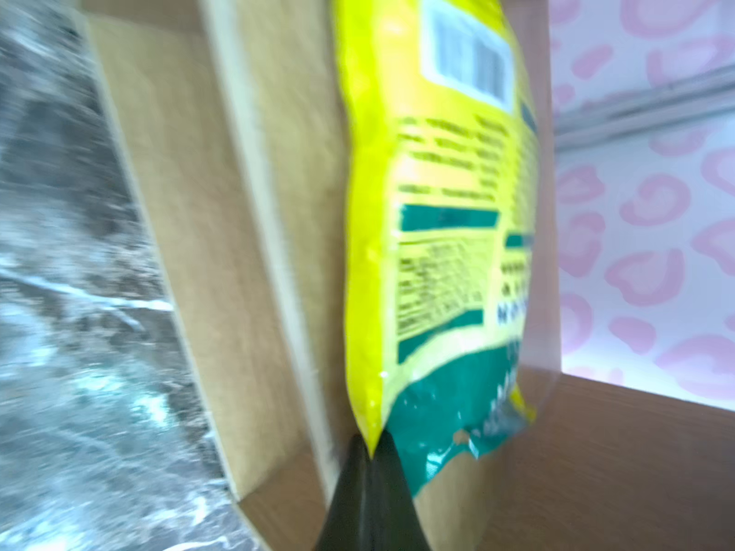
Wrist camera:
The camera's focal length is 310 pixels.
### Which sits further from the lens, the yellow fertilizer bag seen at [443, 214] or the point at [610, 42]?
The point at [610, 42].

